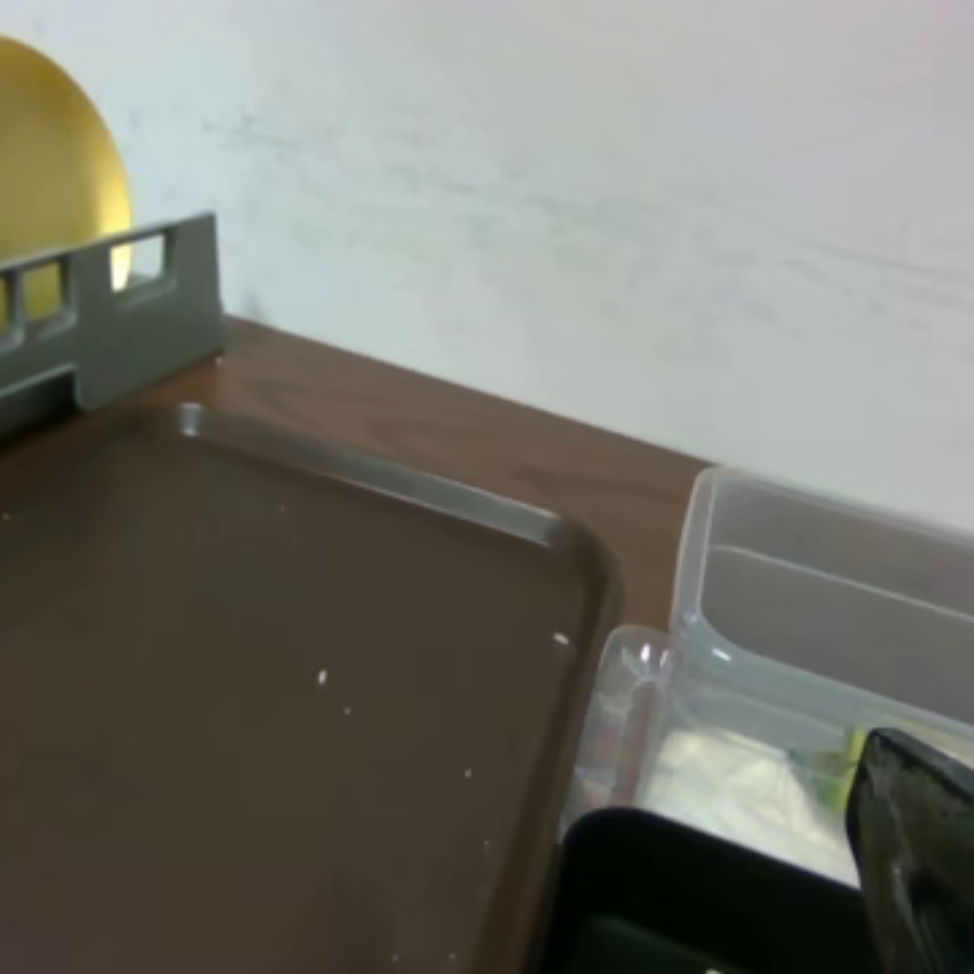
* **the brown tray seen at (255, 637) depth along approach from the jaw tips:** 243 mm
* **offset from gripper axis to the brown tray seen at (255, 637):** 66 mm left, 145 mm down
